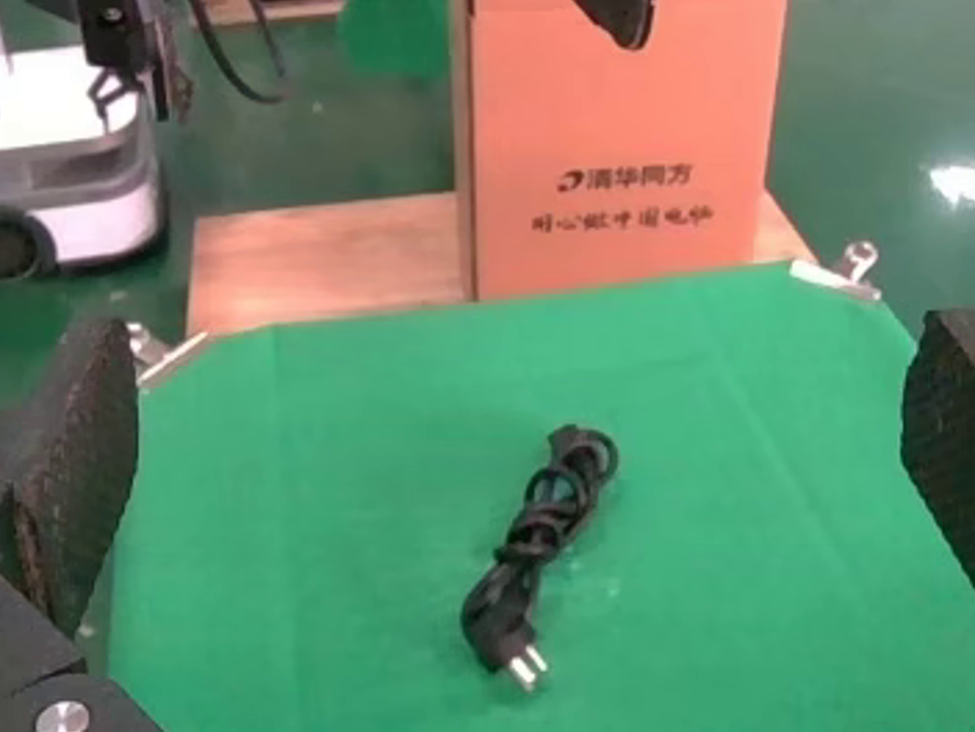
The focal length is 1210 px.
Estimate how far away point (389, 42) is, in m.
2.220
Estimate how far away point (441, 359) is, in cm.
90.0
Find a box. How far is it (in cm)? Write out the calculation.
Location: (610, 137)
Edge pixels: (456, 67), (780, 53)
Size in pixels = sqrt((780 - 456)^2 + (67 - 53)^2) = 324 px
True size ≈ 40.0 cm
Distance from the camera = focal length * true size / size in pixels = 1210 * 40.0 / 324 = 149.4 cm
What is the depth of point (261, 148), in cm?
249.5
